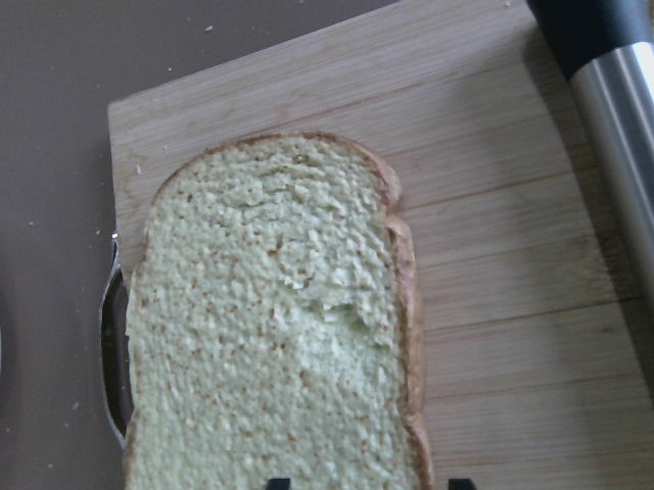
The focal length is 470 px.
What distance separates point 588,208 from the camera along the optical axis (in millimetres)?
153

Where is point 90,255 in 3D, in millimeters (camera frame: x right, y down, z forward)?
(-119, 6, 237)

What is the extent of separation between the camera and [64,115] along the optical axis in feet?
0.842

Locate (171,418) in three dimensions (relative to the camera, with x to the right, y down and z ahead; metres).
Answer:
(-0.056, 0.062, 0.168)

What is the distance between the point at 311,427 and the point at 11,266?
0.197m

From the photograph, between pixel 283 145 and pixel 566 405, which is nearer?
pixel 566 405

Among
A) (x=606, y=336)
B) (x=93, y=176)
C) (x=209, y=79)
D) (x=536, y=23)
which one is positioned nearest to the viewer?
(x=606, y=336)

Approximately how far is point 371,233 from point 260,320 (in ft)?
0.160

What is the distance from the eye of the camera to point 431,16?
7.08 inches

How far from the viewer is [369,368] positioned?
150mm

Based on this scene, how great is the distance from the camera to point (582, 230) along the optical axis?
15.3cm

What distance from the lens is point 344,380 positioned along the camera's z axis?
152 mm

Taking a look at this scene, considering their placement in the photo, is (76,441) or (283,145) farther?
(76,441)

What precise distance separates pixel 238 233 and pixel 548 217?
106 millimetres

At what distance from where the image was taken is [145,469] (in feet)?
0.552

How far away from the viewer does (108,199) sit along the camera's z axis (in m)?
0.238

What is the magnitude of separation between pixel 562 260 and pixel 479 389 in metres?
0.050

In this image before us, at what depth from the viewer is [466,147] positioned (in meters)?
0.168

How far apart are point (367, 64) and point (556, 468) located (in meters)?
0.155

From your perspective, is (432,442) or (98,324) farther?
(98,324)

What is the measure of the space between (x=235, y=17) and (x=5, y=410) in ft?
0.752

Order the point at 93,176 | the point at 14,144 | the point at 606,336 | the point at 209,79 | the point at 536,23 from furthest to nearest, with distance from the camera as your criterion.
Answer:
the point at 14,144, the point at 93,176, the point at 209,79, the point at 536,23, the point at 606,336

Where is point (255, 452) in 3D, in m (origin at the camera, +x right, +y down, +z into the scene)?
(-0.024, 0.070, 0.157)
